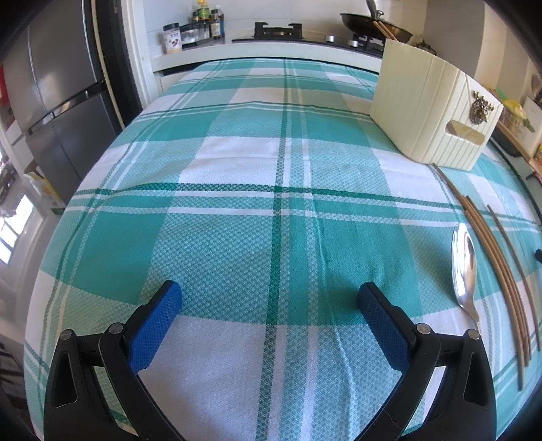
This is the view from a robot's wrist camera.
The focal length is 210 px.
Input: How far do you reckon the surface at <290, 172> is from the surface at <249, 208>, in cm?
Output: They're about 5.0 cm apart.
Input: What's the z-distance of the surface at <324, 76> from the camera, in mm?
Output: The depth is 371 mm.
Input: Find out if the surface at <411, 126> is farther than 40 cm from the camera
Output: no
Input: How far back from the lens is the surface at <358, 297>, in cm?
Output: The depth is 10.6 cm.
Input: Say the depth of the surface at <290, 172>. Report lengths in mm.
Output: It's about 168 mm away.
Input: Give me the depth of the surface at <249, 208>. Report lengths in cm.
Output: 14.6 cm from the camera.
